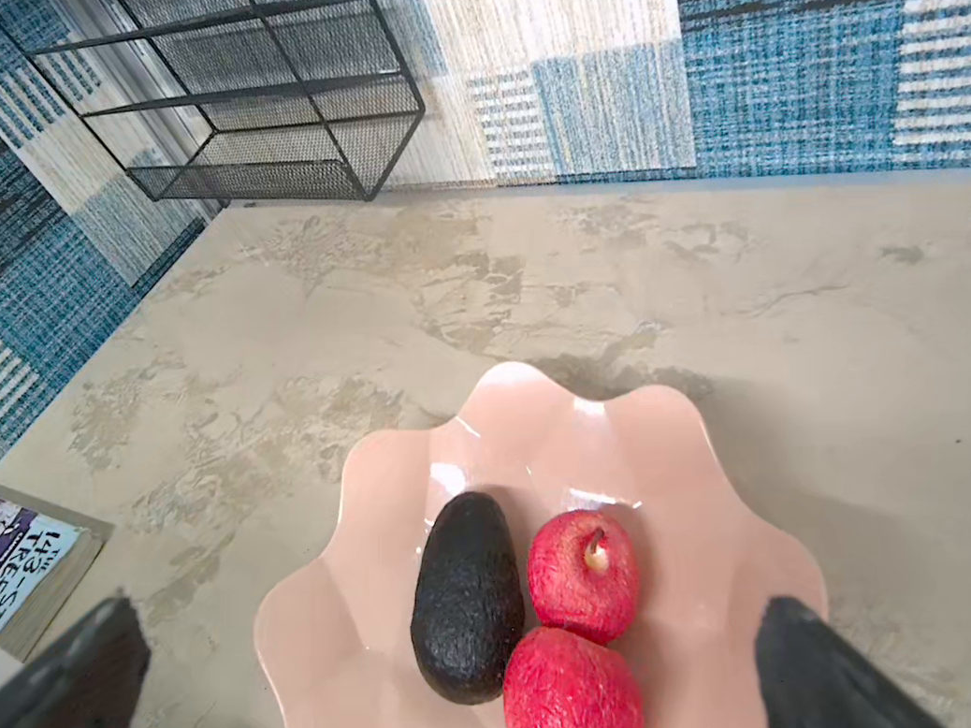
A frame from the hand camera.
**Question:** Is the avocado narrow enough to grasp if the fingers open to 3.5 centimetres?
**Answer:** No.

**Question:** The avocado @ <469, 618> needs to end up where the small red apple @ <581, 556> is; how far left/right, up/down and forward/back should it go by the camera's axes? Answer in centimeters. Count left and down and forward as positive.
**Answer:** -5.1, -2.7, 0.0

